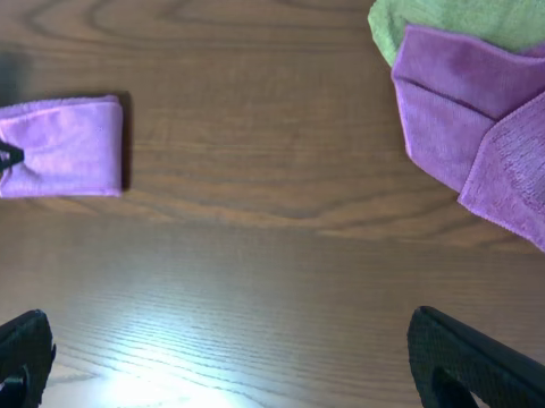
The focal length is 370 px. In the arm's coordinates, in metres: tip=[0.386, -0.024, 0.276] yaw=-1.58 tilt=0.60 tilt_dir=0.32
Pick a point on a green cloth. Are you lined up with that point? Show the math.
Green cloth: pixel (514, 23)
Spot straight below the gripper: (285, 275)
Gap right in the picture: about 0.196 m
Gap up in the picture: about 0.214 m
Picture right, in the arm's axes = (cos(yaw), sin(yaw)) = (cos(-1.58), sin(-1.58)) = (-0.009, -1.000)
Picture up, in the arm's axes = (-sin(yaw), cos(yaw)) = (1.000, -0.009)
Move = gap right * picture right + gap up * picture up = 0.196 * (-0.009, -1.000) + 0.214 * (1.000, -0.009) = (0.212, -0.198) m
Target = tip + move = (0.386, -0.024) + (0.212, -0.198) = (0.598, -0.222) m
Distance to move = sqrt(0.212^2 + (-0.198)^2) = 0.290 m
Lined up (within 0.02 m)? 0.290 >= 0.02, so no
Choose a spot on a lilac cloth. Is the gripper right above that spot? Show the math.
Lilac cloth: pixel (65, 130)
Spot straight below the gripper: (285, 275)
Gap right in the picture: about -0.238 m
Gap up in the picture: about 0.156 m
Picture right, in the arm's axes = (cos(yaw), sin(yaw)) = (cos(-1.58), sin(-1.58)) = (-0.009, -1.000)
Picture up, in the arm's axes = (-sin(yaw), cos(yaw)) = (1.000, -0.009)
Move = gap right * picture right + gap up * picture up = -0.238 * (-0.009, -1.000) + 0.156 * (1.000, -0.009) = (0.158, 0.237) m
Target = tip + move = (0.386, -0.024) + (0.158, 0.237) = (0.544, 0.213) m
Distance to move = sqrt(0.158^2 + 0.237^2) = 0.285 m
Lined up (within 0.02 m)? 0.285 >= 0.02, so no
